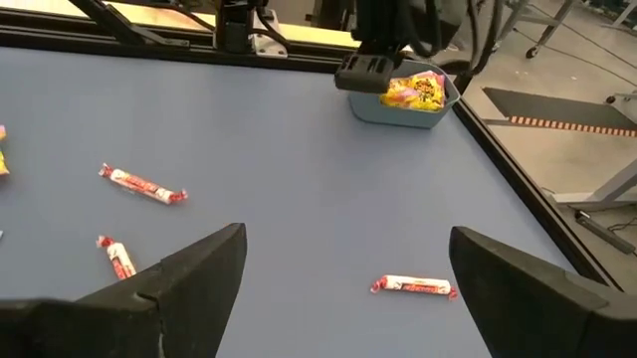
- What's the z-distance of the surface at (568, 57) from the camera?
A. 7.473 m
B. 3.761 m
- B. 3.761 m
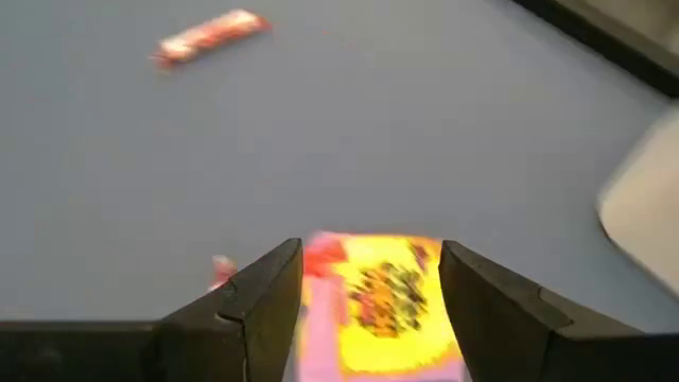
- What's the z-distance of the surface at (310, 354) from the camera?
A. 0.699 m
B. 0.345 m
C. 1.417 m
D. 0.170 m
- D. 0.170 m
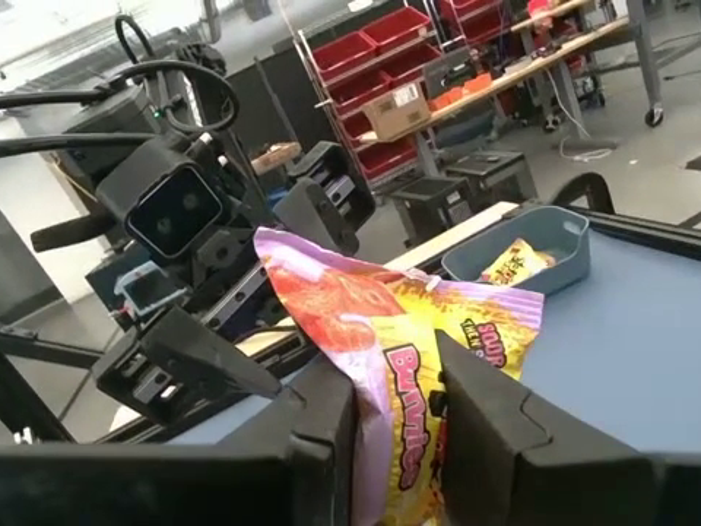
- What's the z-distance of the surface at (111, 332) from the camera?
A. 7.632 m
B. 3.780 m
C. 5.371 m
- B. 3.780 m
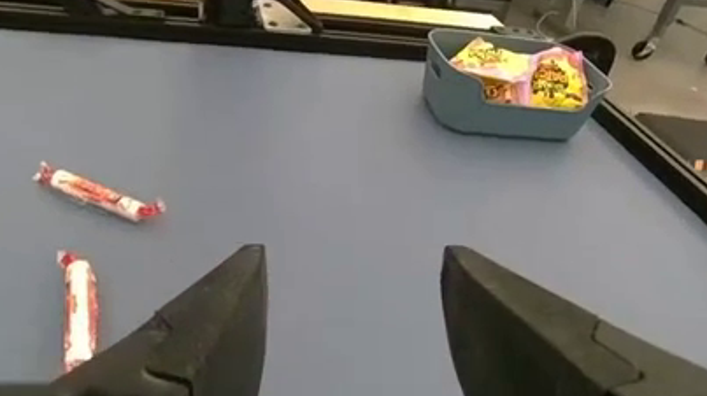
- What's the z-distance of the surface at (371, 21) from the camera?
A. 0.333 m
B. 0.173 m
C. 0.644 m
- C. 0.644 m
